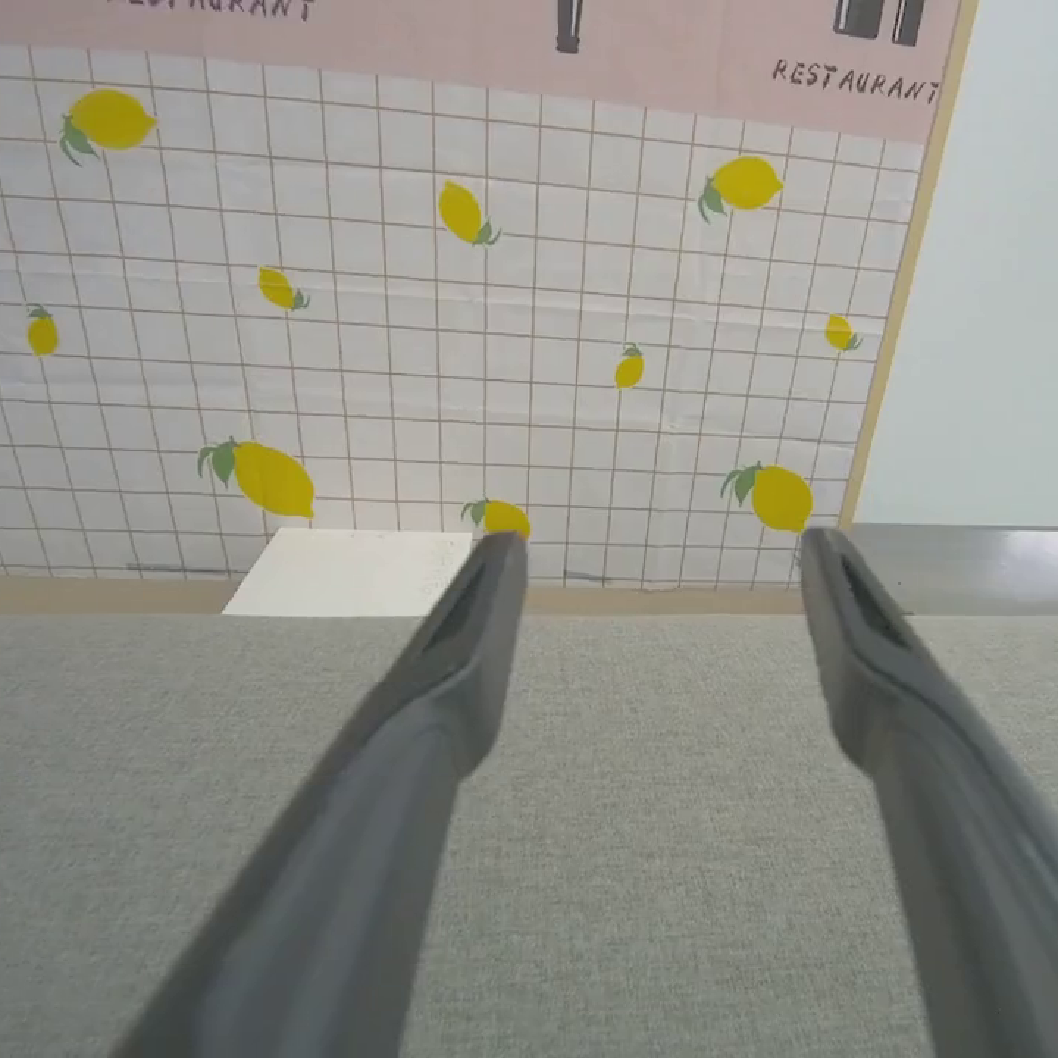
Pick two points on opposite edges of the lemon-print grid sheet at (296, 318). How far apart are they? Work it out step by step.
True size: about 46.4 cm
Endpoints: (287, 523), (309, 70)
Size in the image = sqrt((309 - 287)^2 + (523 - 70)^2) = 454 px
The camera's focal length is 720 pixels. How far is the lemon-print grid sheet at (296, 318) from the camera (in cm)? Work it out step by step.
Depth = focal length * true size / size in the image = 720 * 46.4 / 454 = 73.6 cm
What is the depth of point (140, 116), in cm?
63.0
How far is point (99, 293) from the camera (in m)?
0.691
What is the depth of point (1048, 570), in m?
1.195
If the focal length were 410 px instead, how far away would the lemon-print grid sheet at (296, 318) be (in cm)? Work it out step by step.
Depth = focal length * true size / size in the image = 410 * 46.4 / 454 = 41.9 cm
